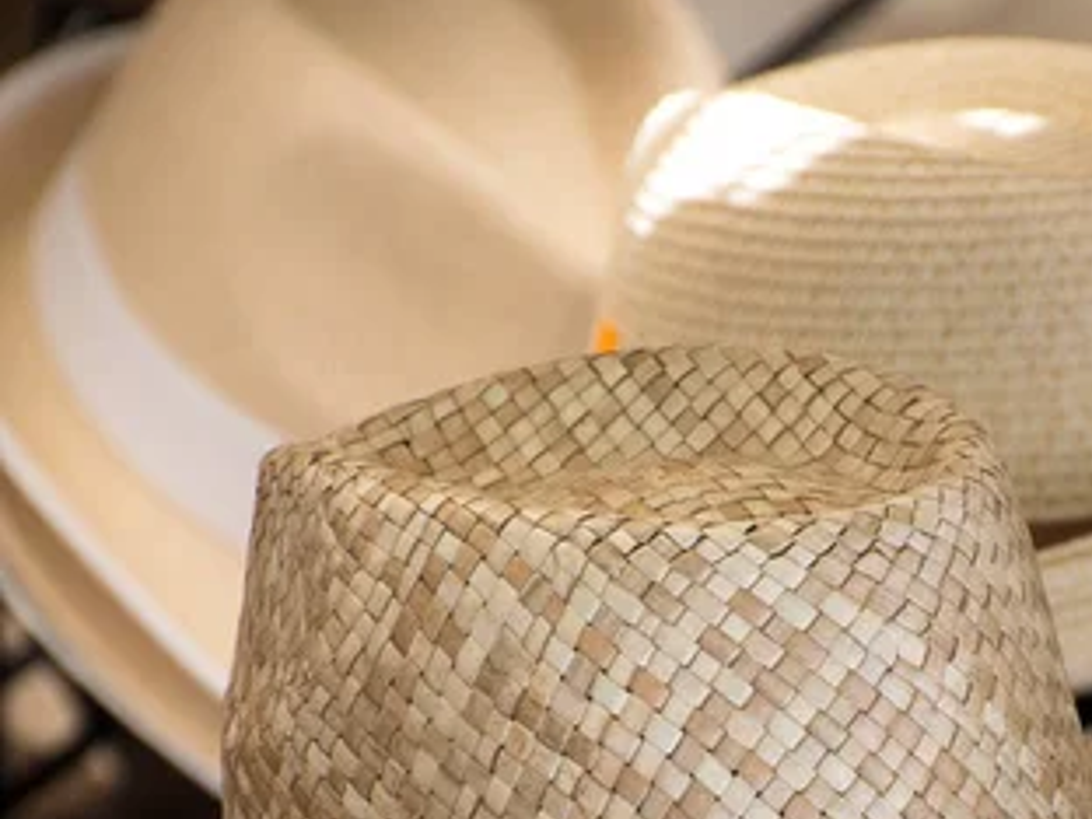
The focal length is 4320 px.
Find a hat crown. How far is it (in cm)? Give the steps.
Position in the image: (645, 680)
Opposite edges: (232, 708), (1058, 659)
Size in the image = sqrt((1058 - 232)^2 + (708 - 659)^2) = 827 px
Actual size ≈ 17.6 cm
Distance = focal length * actual size / size in the image = 4320 * 17.6 / 827 = 91.9 cm
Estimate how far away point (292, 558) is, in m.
0.94
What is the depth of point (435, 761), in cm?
91.6
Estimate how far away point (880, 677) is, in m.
0.92
